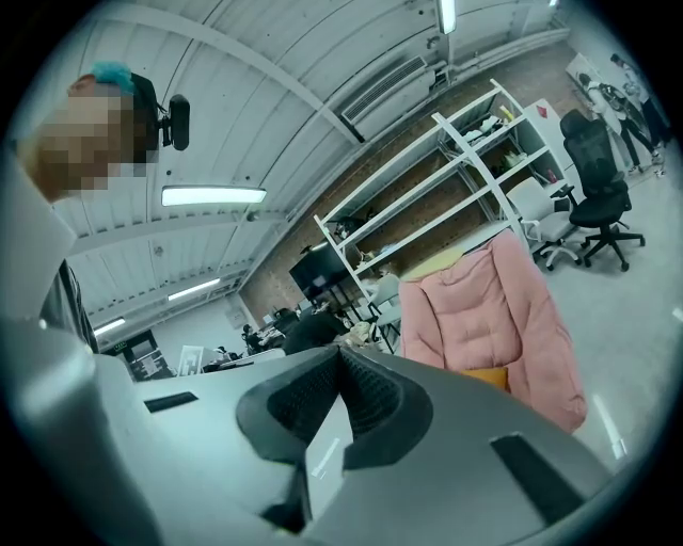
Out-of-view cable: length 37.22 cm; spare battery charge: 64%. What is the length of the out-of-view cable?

37.22 cm

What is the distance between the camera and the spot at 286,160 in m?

2.09 meters

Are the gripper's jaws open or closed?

They look closed at the tips.

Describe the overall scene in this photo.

A fisheye view shows a workshop or office with a white ribbed ceiling, strip lights and a brick wall. White-framed shelves, a pink padded chair and office chairs stand around the room, and several people are visible. A grey gripper fills the foreground, and a person with a blurred face is at the upper left.

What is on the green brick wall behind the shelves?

The brick wall is brown, not green.

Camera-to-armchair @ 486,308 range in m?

0.58 meters

